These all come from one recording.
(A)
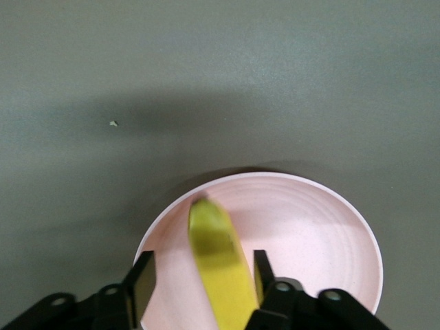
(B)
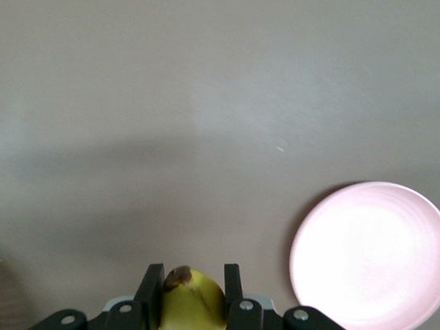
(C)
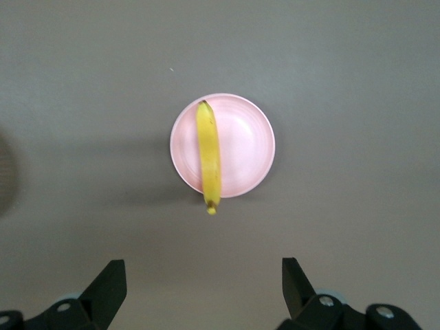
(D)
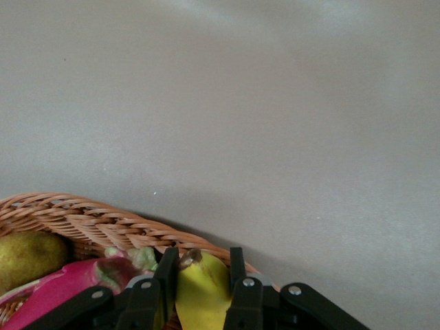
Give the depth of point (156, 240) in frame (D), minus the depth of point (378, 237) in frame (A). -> -4.0 centimeters
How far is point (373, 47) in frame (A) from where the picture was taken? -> about 18.9 centimeters
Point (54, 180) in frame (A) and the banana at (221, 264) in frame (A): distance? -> about 14.5 centimeters
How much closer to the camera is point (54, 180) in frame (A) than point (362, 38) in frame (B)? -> 16.1 centimeters
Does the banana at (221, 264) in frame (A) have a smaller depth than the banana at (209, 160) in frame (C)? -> yep
